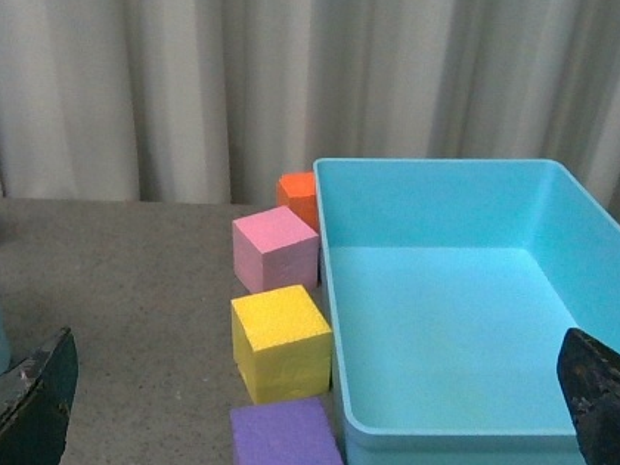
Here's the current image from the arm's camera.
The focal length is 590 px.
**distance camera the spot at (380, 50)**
Somewhere near 26.4 in.

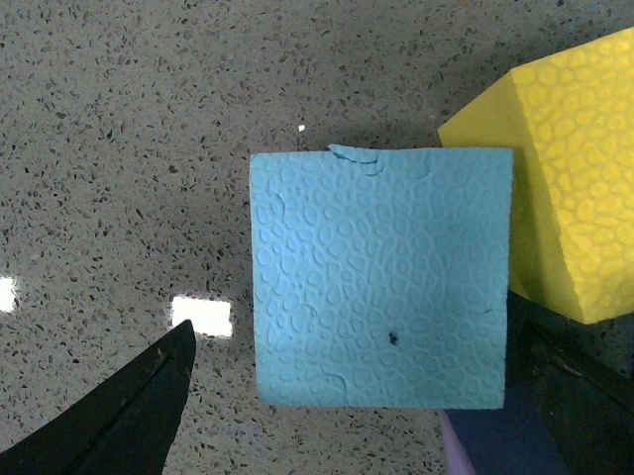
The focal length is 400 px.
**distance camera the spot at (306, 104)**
Somewhere near 5.6 in.

